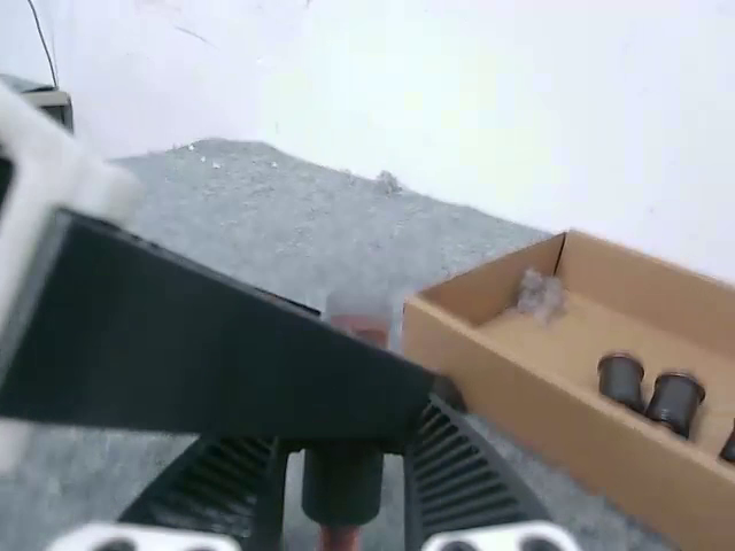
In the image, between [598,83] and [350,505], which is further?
[598,83]

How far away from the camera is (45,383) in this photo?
0.198 feet

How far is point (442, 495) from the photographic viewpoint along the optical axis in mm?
86

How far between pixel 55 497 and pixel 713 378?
12.11 inches

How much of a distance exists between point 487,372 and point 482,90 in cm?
32.2

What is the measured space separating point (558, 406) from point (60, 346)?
175 millimetres

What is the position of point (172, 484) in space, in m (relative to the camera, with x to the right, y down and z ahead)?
(-0.032, 0.033, 0.082)

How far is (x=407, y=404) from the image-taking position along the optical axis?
0.109 m

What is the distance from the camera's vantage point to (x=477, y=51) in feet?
1.489

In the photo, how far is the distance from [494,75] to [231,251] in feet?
0.884

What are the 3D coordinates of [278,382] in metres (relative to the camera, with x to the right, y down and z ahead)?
(-0.016, 0.018, 0.085)

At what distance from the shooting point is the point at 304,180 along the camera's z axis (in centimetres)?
56.7

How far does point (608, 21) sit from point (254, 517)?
1.376 feet

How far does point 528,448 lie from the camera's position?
214mm

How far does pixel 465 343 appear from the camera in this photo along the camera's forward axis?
222mm

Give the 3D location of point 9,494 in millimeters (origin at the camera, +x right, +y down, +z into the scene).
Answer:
(-135, 80, 188)

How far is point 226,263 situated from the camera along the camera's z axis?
14.65 inches

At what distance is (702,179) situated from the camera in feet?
1.228

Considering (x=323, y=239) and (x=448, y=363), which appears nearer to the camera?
(x=448, y=363)

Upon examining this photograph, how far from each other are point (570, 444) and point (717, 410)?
0.346 ft

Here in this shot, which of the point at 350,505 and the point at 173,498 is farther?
the point at 350,505

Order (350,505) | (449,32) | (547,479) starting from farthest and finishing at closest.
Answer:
(449,32)
(547,479)
(350,505)

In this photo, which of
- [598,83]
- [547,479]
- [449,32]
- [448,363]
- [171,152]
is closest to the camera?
[547,479]
